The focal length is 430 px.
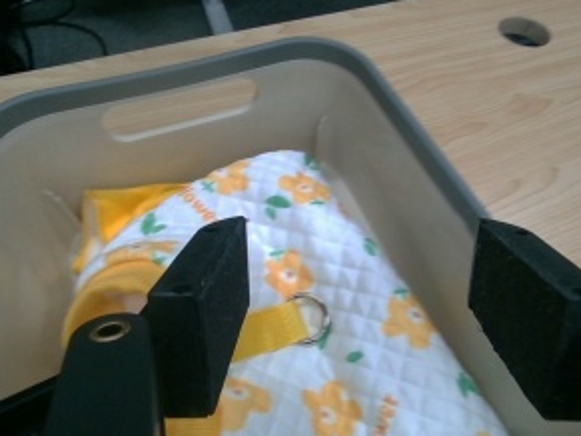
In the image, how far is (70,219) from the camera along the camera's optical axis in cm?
25.6

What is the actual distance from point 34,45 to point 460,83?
154.2 centimetres

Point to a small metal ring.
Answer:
[310,317]

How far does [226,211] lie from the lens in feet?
0.773

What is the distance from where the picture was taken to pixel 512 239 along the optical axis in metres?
0.086

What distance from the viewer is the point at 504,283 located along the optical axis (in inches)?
3.32

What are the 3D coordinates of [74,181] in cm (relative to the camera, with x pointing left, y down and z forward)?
(11.7, -2.0, 24.5)

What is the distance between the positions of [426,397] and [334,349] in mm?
47

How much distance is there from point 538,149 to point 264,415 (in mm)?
268

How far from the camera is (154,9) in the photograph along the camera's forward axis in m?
1.573

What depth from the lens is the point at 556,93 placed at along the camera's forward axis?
0.346 meters

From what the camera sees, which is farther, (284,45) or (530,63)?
(530,63)

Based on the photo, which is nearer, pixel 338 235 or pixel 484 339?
pixel 484 339

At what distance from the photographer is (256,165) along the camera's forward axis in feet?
0.807

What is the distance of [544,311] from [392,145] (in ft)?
0.512

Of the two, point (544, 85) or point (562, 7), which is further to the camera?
point (562, 7)

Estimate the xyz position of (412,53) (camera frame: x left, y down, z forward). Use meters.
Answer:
(-0.107, -0.145, 0.376)

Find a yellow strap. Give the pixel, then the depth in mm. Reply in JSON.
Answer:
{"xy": [270, 333], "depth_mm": 208}

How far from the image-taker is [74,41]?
4.846ft
